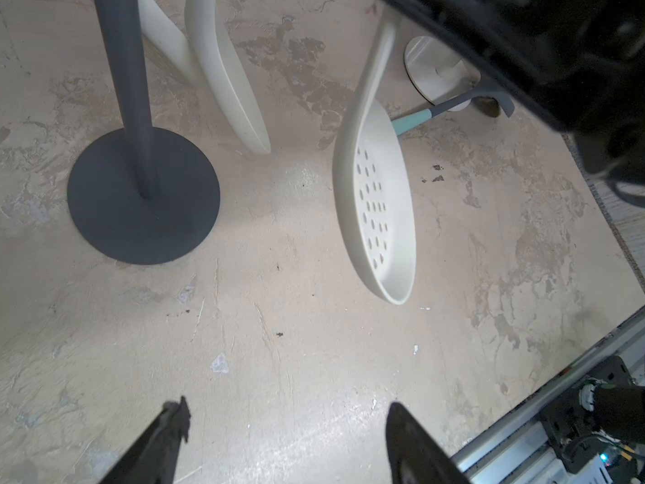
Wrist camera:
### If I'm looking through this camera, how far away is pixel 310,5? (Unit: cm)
45.3 centimeters, roughly.

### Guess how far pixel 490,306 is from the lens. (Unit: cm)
44.0 centimeters, roughly.

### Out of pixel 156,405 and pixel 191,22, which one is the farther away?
Pixel 156,405 is more distant.

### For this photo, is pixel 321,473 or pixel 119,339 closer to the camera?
I'd say pixel 119,339.

